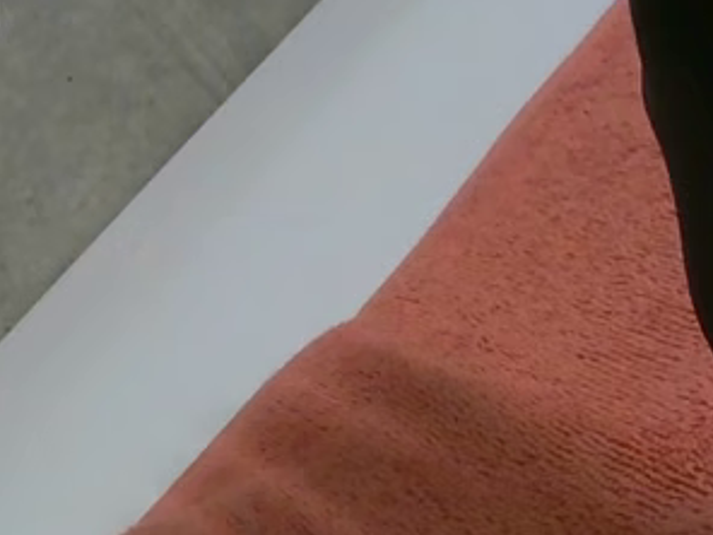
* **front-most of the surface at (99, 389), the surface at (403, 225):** the surface at (403, 225)
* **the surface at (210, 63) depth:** 673 mm
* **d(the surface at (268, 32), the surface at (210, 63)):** 51 mm
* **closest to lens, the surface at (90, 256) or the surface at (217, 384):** the surface at (217, 384)
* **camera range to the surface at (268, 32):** 693 mm
